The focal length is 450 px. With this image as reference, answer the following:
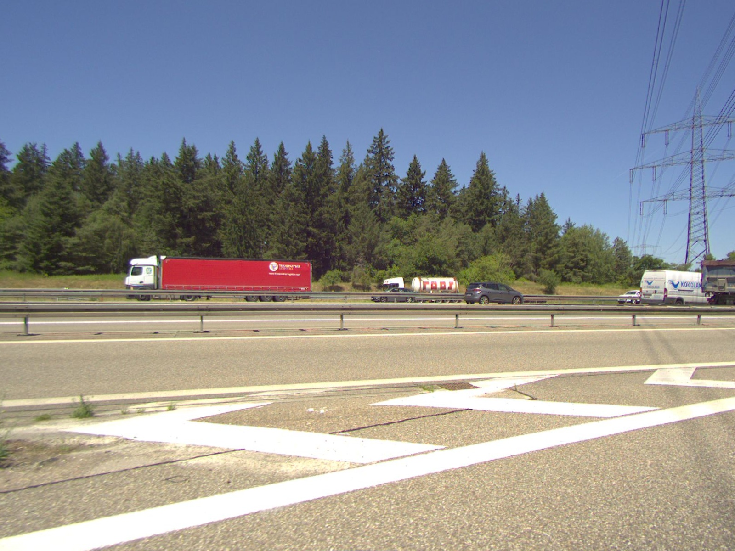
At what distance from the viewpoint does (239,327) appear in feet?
43.2

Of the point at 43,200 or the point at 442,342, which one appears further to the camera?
the point at 43,200

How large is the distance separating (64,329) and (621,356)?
43.0ft

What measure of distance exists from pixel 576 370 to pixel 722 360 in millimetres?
3837

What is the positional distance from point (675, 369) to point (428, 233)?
237ft

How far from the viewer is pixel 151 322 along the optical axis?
47.0 feet

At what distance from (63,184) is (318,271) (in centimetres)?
6025

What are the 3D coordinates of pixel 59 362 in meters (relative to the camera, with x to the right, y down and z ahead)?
(-4.79, 1.29, 6.96)

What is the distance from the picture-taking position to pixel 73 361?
7.10 metres

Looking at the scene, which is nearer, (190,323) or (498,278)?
(190,323)

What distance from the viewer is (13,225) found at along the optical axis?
79.0 meters

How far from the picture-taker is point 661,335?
42.2ft

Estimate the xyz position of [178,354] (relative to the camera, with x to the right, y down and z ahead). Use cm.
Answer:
(-331, 134, 786)

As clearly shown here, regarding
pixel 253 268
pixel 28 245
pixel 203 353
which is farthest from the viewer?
pixel 28 245

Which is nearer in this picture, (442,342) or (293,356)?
(293,356)

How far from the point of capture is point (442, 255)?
3123 inches

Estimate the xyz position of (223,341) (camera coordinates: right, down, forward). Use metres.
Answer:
(-3.03, 1.34, 9.44)

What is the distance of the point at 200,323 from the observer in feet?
46.4

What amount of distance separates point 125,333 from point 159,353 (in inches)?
129

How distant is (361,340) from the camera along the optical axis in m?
10.3

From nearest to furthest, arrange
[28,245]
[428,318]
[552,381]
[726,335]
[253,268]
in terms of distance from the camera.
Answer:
[552,381], [726,335], [428,318], [253,268], [28,245]

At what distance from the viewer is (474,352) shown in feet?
28.9

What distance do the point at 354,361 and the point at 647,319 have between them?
1646 centimetres
